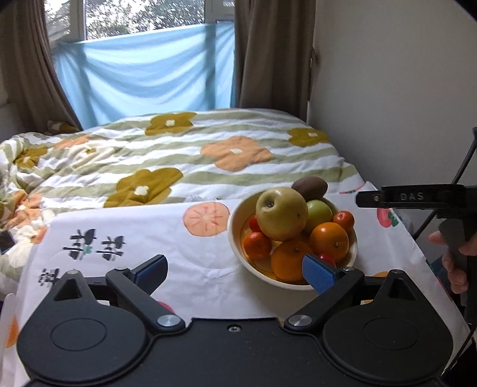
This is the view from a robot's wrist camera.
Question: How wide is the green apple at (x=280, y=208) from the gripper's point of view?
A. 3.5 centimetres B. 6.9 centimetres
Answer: B

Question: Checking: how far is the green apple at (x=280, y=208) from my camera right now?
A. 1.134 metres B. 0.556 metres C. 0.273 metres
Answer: C

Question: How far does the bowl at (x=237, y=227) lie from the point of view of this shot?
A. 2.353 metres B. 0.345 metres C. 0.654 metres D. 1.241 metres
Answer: B

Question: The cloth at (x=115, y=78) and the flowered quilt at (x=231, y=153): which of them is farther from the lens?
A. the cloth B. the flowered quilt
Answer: A

